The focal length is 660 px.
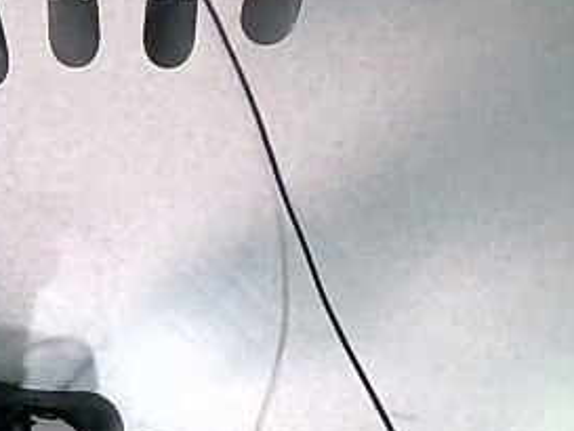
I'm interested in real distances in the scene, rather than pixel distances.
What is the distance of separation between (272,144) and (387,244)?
0.128 metres

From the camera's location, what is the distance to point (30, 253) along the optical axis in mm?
496

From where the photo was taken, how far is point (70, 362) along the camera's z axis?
19.53 inches

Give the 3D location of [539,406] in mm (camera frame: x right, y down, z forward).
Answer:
(199, 158, 633)

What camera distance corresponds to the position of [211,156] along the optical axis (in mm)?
562

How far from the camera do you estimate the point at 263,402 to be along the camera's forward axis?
0.548 m

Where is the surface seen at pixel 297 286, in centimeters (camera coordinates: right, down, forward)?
(0.7, 5.9, 57.2)

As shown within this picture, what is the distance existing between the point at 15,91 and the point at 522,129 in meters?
0.444

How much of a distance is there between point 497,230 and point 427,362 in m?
0.131

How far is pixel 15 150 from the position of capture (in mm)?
503

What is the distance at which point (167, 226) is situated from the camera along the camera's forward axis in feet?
1.772

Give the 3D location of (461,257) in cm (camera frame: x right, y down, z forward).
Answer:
(14.0, 3.5, 62.5)

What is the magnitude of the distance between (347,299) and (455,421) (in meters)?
0.130

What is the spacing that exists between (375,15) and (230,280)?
0.884 feet

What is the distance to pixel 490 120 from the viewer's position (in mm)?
655

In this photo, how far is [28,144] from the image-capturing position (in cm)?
50.8

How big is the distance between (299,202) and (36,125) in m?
0.229

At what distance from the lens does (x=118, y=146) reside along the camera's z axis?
53.5 cm
